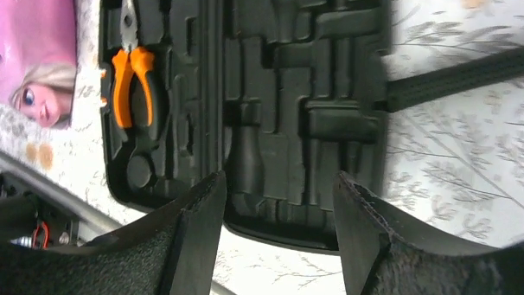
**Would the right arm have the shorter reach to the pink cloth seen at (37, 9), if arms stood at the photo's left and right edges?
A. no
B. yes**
A

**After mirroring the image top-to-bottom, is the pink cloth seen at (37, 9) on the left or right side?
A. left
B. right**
A

